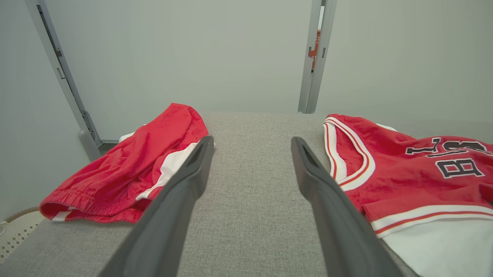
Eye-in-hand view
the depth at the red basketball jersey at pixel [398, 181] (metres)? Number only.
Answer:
0.247
